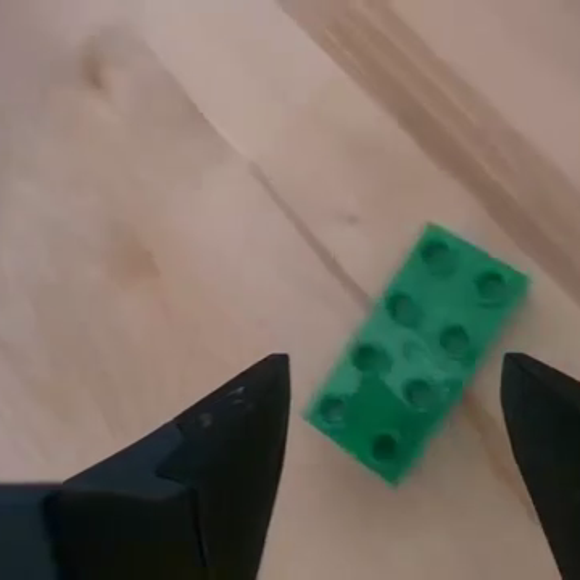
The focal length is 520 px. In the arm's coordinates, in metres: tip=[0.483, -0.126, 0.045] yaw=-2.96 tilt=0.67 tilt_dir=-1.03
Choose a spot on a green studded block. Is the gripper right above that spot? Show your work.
Green studded block: pixel (422, 355)
Where the gripper would land: (416, 394)
Gap right in the picture: about 0.002 m
Gap up in the picture: about 0.010 m
Picture right, in the arm's axes = (cos(yaw), sin(yaw)) = (cos(-2.96), sin(-2.96)) = (-0.984, -0.181)
Picture up, in the arm's axes = (-sin(yaw), cos(yaw)) = (0.181, -0.984)
Move = gap right * picture right + gap up * picture up = 0.002 * (-0.984, -0.181) + 0.010 * (0.181, -0.984) = (0.000, -0.010) m
Target = tip + move = (0.483, -0.126) + (0.000, -0.010) = (0.483, -0.136) m
Length of the move = sqrt(0.000^2 + (-0.010)^2) = 0.010 m
Lined up (within 0.02 m)? 0.010 < 0.02, so yes
